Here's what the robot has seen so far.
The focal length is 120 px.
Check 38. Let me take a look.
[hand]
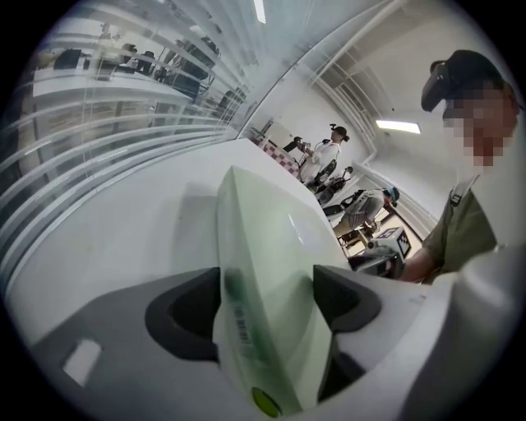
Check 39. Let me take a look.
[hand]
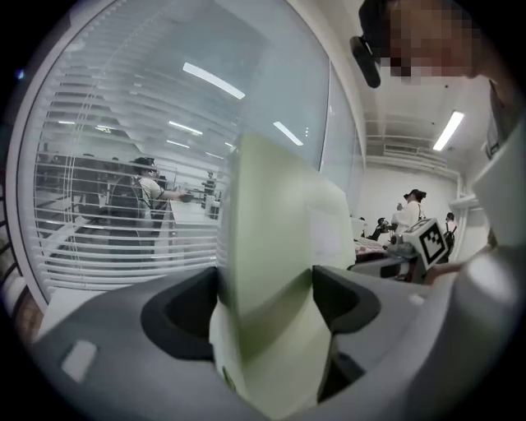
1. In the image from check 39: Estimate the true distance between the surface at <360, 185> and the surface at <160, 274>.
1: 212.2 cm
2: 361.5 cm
2
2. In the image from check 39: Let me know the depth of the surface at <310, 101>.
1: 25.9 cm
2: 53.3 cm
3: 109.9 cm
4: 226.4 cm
2
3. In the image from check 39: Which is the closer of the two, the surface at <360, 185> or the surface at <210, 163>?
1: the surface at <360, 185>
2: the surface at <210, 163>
2
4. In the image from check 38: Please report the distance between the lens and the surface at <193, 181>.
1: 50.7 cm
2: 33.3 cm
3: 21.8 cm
3
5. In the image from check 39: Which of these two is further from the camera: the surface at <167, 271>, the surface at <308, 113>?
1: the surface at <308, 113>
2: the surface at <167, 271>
1
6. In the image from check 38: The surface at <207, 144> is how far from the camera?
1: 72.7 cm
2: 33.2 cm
2
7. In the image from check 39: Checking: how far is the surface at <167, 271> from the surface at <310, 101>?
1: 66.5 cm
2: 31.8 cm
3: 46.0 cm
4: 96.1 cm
4
